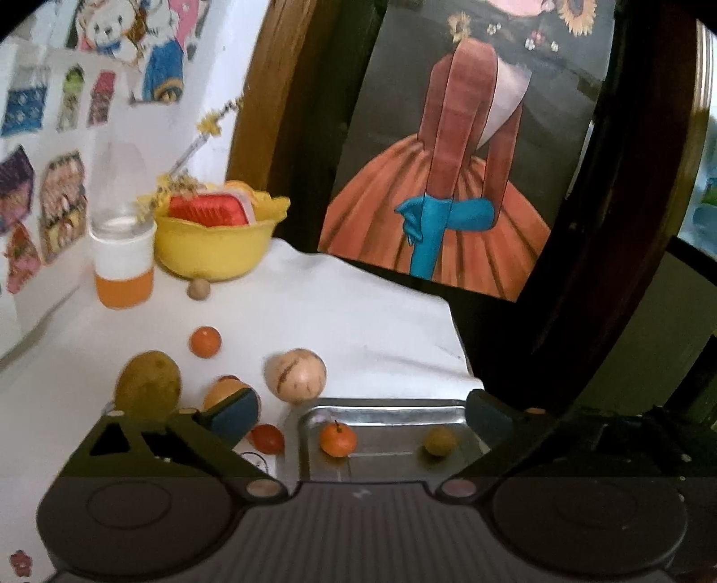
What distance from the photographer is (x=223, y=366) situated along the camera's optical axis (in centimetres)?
30.7

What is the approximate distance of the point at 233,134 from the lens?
1.561 feet

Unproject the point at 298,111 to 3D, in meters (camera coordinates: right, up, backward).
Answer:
(-0.122, 0.388, -0.555)

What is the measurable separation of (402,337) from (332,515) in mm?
395

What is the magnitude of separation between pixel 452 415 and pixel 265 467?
0.187 metres

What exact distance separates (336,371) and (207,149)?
0.445 meters

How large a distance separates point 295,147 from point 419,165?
28.3cm

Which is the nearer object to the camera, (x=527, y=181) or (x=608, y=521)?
(x=608, y=521)

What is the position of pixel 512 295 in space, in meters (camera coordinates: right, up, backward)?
(0.445, 0.047, -0.905)

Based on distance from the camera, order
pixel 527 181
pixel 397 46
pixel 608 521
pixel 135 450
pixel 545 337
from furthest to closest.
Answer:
1. pixel 545 337
2. pixel 527 181
3. pixel 397 46
4. pixel 135 450
5. pixel 608 521

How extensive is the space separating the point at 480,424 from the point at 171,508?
0.112m

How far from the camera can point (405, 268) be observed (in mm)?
853

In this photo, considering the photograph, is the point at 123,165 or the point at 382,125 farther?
the point at 382,125

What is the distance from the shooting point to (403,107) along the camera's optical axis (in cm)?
63.9

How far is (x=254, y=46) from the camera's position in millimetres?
397

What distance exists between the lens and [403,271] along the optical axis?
857mm

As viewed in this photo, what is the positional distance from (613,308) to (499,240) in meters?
0.357

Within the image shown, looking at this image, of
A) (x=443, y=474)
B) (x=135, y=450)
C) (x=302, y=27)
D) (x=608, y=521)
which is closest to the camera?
(x=608, y=521)

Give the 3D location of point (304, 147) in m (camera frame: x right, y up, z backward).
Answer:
(-0.130, 0.372, -0.685)

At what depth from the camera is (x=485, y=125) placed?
657 millimetres

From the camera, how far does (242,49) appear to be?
39.8cm

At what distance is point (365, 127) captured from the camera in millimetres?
663
